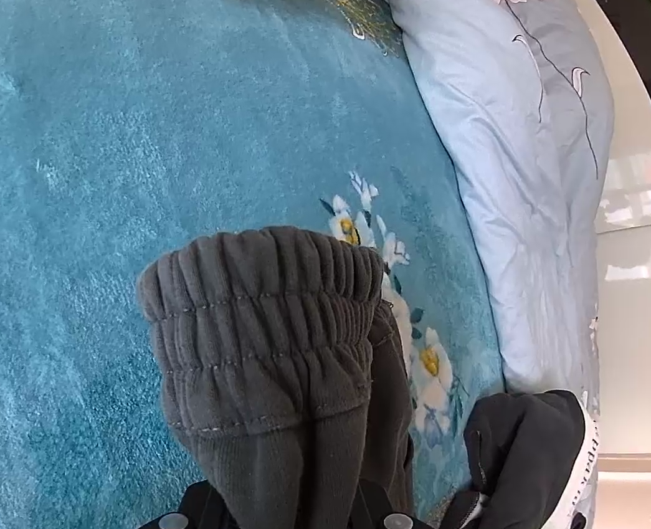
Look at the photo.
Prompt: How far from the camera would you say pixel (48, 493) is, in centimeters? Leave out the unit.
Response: 10.9

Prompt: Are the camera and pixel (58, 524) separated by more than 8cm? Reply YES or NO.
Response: YES

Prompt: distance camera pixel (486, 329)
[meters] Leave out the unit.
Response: 0.451

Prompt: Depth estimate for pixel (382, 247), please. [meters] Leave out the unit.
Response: 0.323

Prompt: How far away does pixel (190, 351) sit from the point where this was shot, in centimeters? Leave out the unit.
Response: 7.4

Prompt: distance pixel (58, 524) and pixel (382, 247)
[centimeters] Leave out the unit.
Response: 29.8

